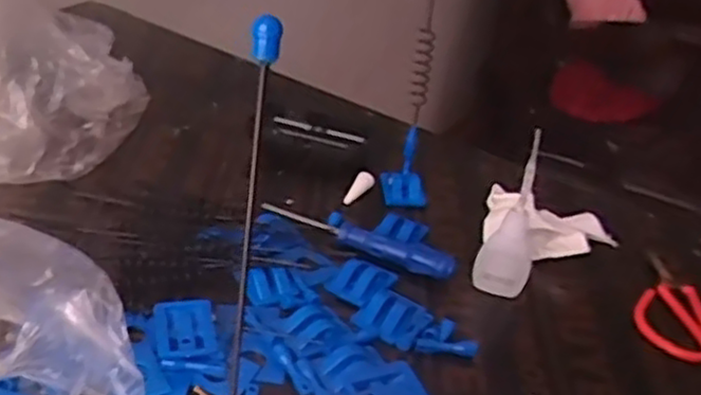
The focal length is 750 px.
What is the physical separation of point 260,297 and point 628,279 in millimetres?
270

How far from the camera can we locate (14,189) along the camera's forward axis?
0.559 metres

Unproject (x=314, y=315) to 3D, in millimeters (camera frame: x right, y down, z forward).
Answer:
(-23, 74, 463)

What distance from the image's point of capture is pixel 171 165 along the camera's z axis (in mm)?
618

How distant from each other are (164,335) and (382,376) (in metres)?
0.131

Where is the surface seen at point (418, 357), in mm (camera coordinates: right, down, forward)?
(41, 100, 464)

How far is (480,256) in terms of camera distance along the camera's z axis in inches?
20.30

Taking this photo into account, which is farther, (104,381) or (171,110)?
(171,110)

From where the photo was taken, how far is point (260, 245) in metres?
0.514

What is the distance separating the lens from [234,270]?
0.486m

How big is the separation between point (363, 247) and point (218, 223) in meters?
0.106

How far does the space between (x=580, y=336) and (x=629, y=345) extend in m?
0.032

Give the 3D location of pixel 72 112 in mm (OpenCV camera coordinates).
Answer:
(-225, -68, 592)

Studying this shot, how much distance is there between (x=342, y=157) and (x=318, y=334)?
0.733ft

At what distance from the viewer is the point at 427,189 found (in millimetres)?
626

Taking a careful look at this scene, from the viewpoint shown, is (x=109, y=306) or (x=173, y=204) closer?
(x=109, y=306)

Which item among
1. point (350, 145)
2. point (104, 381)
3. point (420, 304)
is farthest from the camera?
point (350, 145)

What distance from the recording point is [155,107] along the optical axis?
68.9cm

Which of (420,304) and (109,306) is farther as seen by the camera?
(420,304)

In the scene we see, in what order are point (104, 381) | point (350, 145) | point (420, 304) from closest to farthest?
point (104, 381) → point (420, 304) → point (350, 145)

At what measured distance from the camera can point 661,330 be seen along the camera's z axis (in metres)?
0.517

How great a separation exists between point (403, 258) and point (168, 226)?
17.0 centimetres

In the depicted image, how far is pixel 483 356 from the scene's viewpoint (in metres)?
0.470
